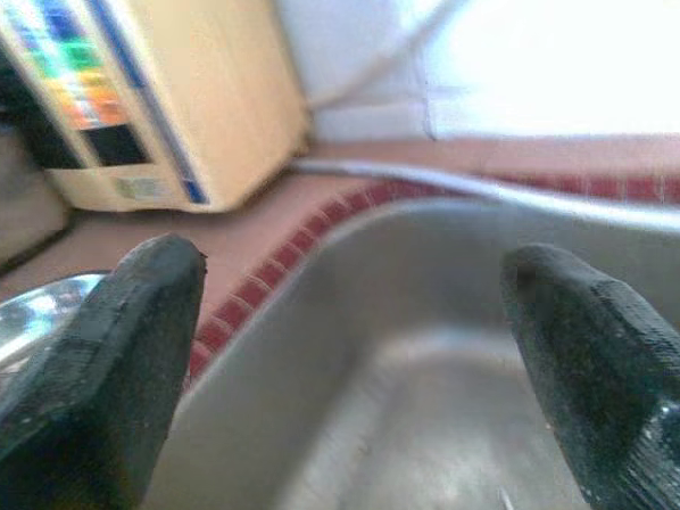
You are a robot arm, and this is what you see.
[request] Say how much deeper the surface at x=358, y=182 sits than the surface at x=638, y=503. In m, please.
[reply] Around 0.317 m, I think.
[request] How far back from the lens is the surface at x=233, y=62? In m, please.
[reply] About 0.328 m from the camera.
[request] the depth at the surface at x=47, y=60? In m, please.
[reply] It's about 0.321 m away.
[request] Give me the range from the camera to the surface at x=226, y=309. In m, please.
[reply] It's roughly 0.288 m from the lens.
